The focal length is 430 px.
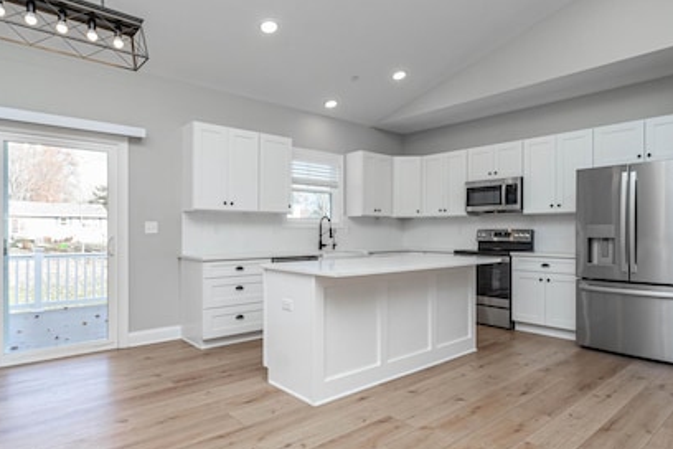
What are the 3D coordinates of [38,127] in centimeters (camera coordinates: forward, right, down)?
(377, -264, -85)

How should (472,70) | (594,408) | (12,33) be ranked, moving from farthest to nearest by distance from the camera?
(472,70) → (12,33) → (594,408)

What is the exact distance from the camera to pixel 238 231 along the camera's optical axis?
4.99 m

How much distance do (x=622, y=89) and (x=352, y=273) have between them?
4052mm

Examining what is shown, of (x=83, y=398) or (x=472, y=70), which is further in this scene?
(x=472, y=70)

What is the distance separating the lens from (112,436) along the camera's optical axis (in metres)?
2.39

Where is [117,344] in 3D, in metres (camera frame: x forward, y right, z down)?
(4.15, -2.15, 1.18)

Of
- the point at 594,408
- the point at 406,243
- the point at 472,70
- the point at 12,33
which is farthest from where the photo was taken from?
the point at 406,243

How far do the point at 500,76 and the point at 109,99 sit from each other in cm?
410

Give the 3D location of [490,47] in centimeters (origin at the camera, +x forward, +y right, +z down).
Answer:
(477, 171, -197)

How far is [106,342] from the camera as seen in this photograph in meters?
4.11

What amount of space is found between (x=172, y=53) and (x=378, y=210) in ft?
10.9

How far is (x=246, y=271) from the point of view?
14.5ft

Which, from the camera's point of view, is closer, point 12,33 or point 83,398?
point 83,398

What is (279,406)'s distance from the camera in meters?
2.78

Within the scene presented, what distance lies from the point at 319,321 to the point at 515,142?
3634mm

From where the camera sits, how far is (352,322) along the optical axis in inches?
120

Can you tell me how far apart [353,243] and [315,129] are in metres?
1.71

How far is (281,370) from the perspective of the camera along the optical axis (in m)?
3.12

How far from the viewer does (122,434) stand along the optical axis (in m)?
2.41

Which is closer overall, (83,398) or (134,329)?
(83,398)

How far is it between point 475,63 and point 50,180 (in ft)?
15.3

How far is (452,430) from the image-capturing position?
2.47 m
